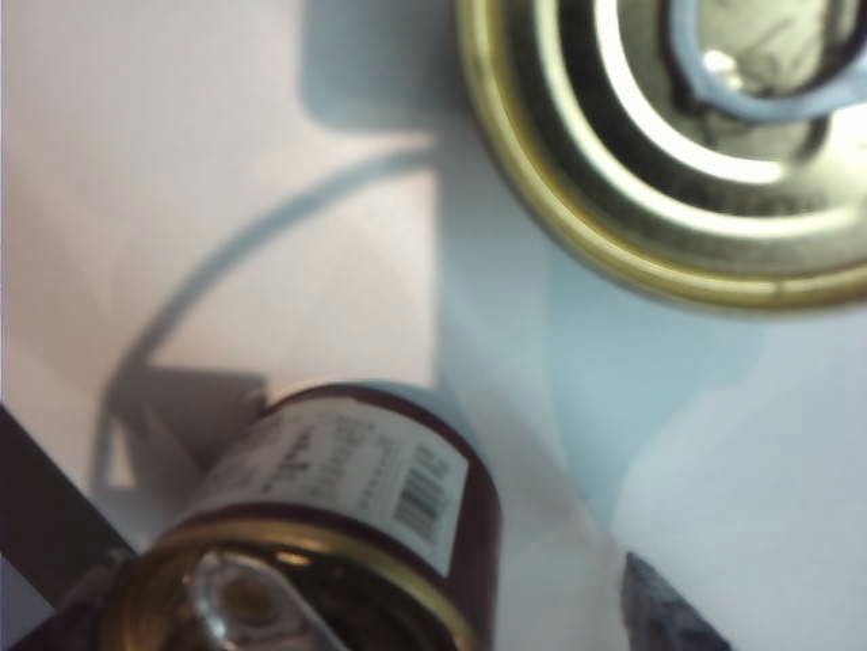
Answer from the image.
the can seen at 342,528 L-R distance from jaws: Left by 0.003 m
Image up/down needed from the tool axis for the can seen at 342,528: Up
